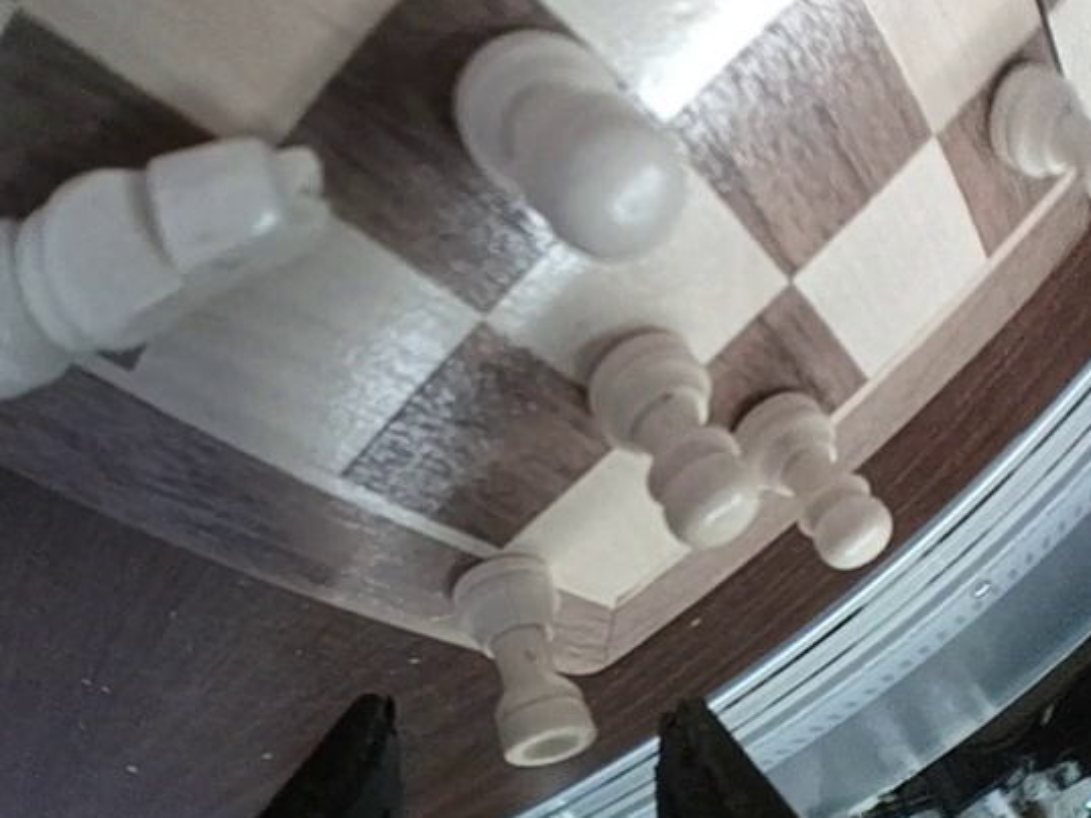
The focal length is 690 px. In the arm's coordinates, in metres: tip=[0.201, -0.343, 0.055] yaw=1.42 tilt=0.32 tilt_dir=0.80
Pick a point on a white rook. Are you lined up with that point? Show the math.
White rook: pixel (525, 666)
Spot straight below the gripper: (530, 729)
Error right in the image ~ 0.001 m
Error up in the image ~ 0.008 m
Image right, in the arm's axes = (cos(yaw), sin(yaw)) = (cos(1.42), sin(1.42)) = (0.150, 0.989)
Image up, in the arm's axes = (-sin(yaw), cos(yaw)) = (-0.989, 0.150)
Move = error right * image right + error up * image up = 0.001 * (0.150, 0.989) + 0.008 * (-0.989, 0.150) = (-0.008, 0.002) m
Goal = tip + move = (0.201, -0.343) + (-0.008, 0.002) = (0.193, -0.341) m
Distance to move = sqrt((-0.008)**2 + 0.002**2) = 0.008 m
Lined up (within 0.02 m)? 0.008 < 0.02, so yes
